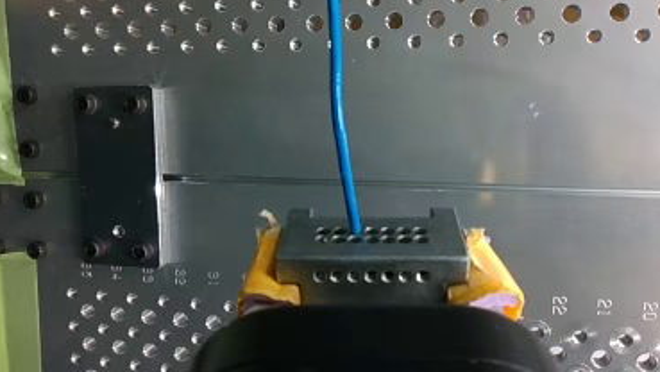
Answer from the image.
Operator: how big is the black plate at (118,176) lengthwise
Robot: 9.8 centimetres
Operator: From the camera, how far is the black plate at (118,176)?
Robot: 29.7 centimetres
